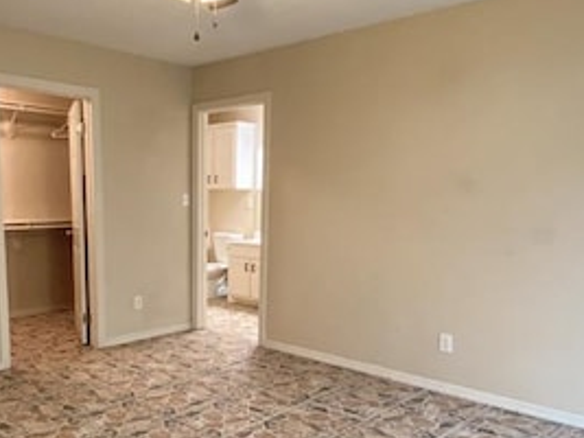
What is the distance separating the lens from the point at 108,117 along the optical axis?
15.5ft

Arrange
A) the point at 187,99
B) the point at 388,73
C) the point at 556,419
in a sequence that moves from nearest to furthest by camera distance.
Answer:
the point at 556,419 → the point at 388,73 → the point at 187,99

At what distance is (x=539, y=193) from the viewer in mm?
3709

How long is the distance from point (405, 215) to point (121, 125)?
96.3 inches

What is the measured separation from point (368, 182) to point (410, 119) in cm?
52

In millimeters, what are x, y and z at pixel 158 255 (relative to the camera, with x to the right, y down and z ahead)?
(-1277, 354, 5215)

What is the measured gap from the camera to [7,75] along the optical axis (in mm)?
4027

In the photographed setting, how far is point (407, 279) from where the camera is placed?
4.21 meters

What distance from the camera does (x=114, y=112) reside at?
4782 millimetres

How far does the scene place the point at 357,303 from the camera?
14.6ft

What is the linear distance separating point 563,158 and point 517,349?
1.17 meters

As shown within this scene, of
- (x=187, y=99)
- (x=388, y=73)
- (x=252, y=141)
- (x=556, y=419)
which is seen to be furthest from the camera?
(x=252, y=141)

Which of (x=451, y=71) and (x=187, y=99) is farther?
(x=187, y=99)

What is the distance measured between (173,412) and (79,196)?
7.18ft

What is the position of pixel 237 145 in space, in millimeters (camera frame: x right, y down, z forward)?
(-730, -851, 7085)

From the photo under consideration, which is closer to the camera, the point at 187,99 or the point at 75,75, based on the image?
the point at 75,75

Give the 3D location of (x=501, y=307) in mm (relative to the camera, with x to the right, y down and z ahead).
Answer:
(1279, 588, 3842)

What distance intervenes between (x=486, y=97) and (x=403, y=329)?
1.62 meters

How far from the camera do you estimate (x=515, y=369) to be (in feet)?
12.4

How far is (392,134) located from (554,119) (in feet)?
3.31

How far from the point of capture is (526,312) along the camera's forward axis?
12.3 feet

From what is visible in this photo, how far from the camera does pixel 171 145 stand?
528cm

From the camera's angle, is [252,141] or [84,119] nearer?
[84,119]
